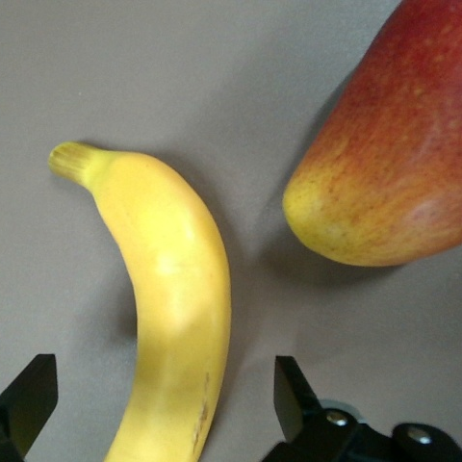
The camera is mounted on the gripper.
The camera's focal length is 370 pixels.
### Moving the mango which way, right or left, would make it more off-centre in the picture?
right

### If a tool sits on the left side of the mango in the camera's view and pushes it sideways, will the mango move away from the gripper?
yes

